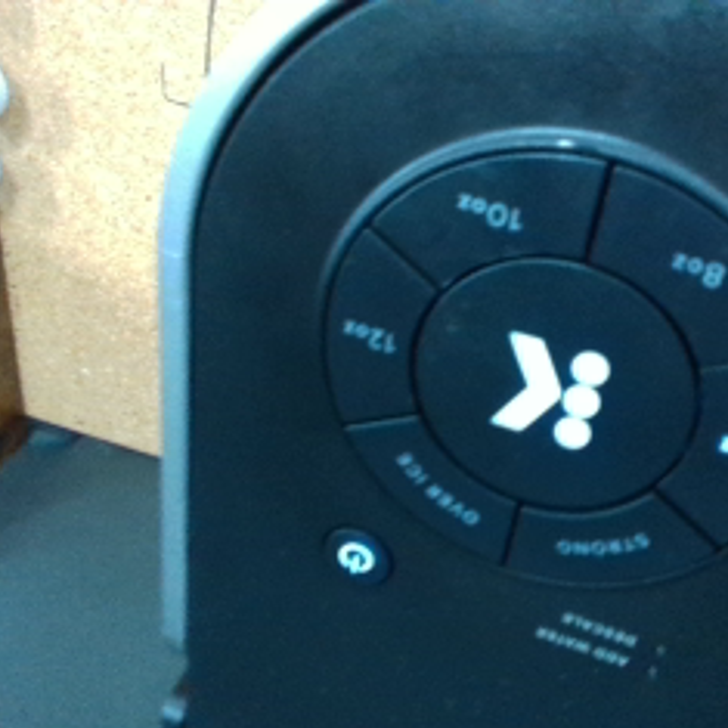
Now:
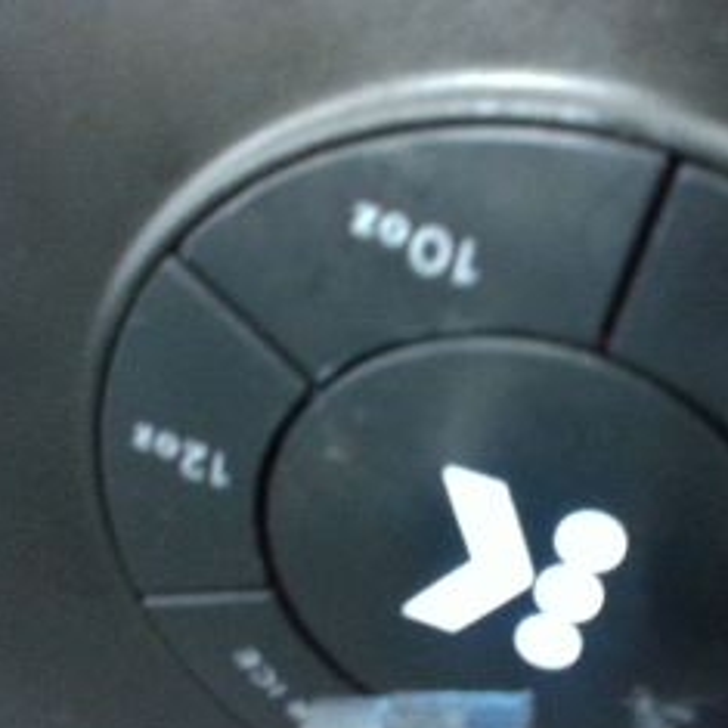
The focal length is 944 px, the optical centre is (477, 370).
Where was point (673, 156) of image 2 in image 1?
[611, 161]
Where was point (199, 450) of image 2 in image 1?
[379, 332]
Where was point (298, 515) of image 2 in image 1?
[433, 367]
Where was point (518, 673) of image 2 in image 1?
[557, 454]
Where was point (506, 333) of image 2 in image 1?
[538, 255]
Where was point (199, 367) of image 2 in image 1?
[380, 285]
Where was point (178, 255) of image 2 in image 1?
[370, 226]
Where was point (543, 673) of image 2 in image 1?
[571, 452]
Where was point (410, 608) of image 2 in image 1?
[494, 420]
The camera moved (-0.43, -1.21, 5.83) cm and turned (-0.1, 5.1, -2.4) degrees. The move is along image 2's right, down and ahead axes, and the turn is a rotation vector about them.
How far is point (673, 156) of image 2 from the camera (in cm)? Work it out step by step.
In image 1: (611, 161)
Lens distortion: small
Without the rotation = (611, 161) rotated by (0.1, -5.1, 2.4) degrees = (535, 165)
Shift in x = 535 - 673 = -138 px
Pixels from centre = 535 - 477 = 58 px
Depth = (focal length * move right - pixels from centre * move ahead) / shift = (944 * (-0.43) - 58 * 5.83) / (-138) = (-405.92 - 338.14) / (-138) = -744.06 / (-138) = 5.4 cm
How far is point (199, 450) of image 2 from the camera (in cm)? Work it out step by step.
In image 1: (379, 332)
Lens distortion: small
Without the rotation = (379, 332) rotated by (0.1, -5.1, 2.4) degrees = (295, 324)
Shift in y = 324 - 450 = -126 px
Pixels from centre = 324 - 370 = -46 px
Depth = (focal length * move down - pixels from centre * move ahead) / shift = (944 * (-1.21) - (-46) * 5.83) / (-126) = (-1142.24 - (-268.18)) / (-126) = -874.06 / (-126) = 6.9 cm
